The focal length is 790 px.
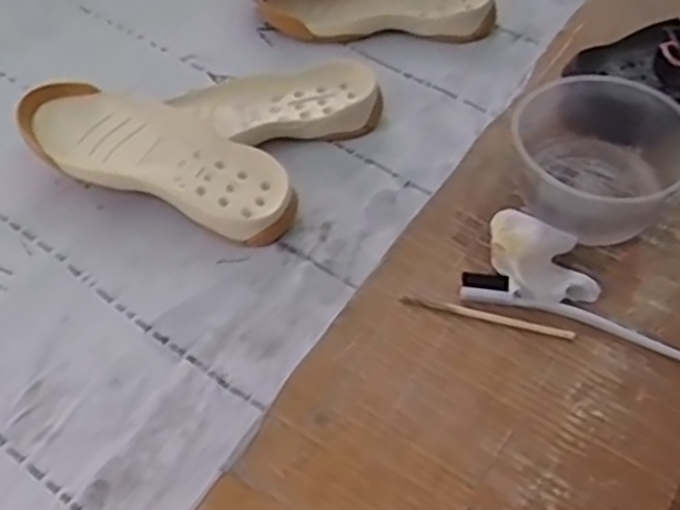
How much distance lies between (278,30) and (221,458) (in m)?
0.48

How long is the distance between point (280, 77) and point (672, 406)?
1.564 ft

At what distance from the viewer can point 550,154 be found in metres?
0.65

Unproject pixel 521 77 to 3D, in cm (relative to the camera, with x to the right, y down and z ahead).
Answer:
(17.9, -17.5, 76.8)

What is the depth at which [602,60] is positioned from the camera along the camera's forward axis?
71.3 cm

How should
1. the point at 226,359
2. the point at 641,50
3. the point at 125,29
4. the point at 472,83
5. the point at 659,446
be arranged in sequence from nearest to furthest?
the point at 659,446, the point at 226,359, the point at 641,50, the point at 472,83, the point at 125,29

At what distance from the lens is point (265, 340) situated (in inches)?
23.99

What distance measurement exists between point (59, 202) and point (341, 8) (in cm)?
37.9

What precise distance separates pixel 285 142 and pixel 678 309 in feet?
1.21

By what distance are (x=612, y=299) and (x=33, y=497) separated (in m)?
0.43

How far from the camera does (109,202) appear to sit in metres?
0.70

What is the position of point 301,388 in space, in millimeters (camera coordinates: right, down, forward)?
(-26, 92, 541)

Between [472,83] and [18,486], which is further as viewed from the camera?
[472,83]

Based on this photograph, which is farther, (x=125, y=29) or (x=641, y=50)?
(x=125, y=29)

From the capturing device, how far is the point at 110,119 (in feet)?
2.32

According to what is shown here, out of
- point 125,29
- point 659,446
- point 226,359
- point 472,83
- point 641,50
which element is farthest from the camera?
point 125,29

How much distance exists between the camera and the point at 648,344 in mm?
556

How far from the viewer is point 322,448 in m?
0.52

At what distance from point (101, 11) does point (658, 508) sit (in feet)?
2.49

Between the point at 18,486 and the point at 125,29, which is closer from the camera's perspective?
the point at 18,486

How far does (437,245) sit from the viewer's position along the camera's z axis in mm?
616

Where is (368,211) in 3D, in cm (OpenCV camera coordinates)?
(2.5, -3.8, 68.9)

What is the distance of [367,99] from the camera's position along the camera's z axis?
0.73 metres
